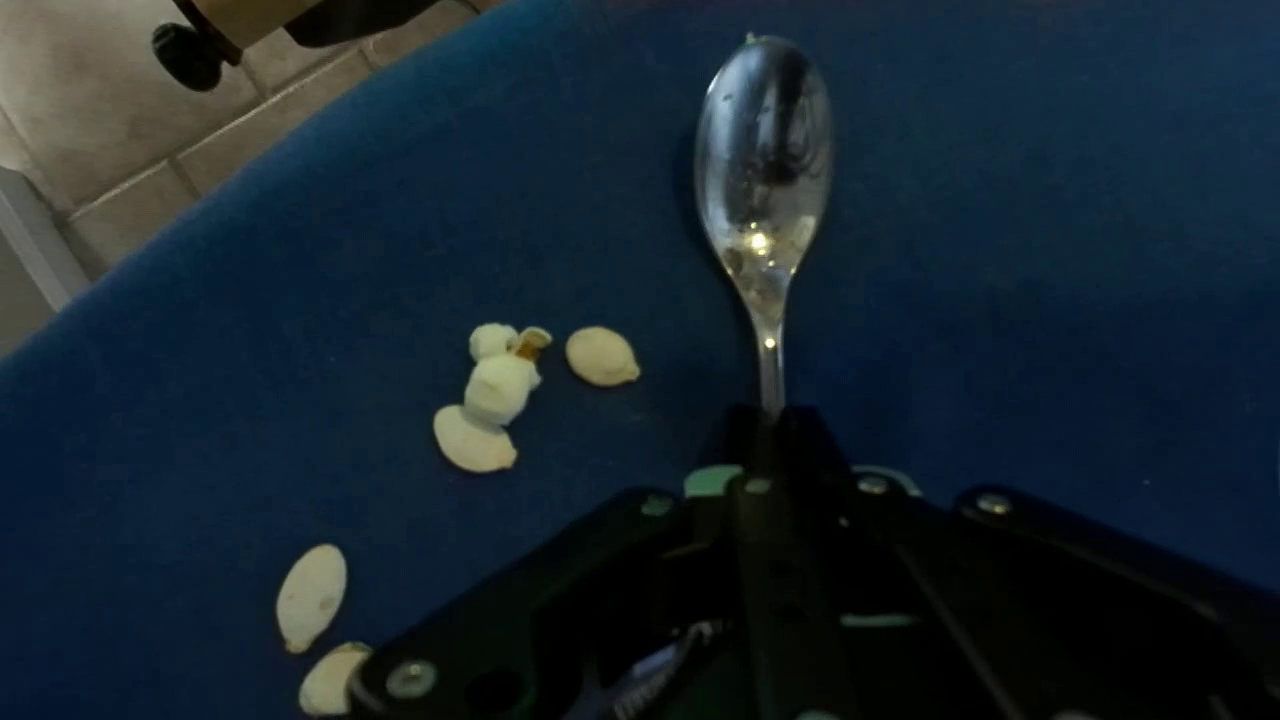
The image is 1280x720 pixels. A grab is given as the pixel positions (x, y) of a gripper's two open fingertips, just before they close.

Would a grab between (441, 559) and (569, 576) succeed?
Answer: No

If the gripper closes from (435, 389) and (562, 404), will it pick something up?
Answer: Yes

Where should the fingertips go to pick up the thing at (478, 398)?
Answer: [[425, 395], [578, 369]]

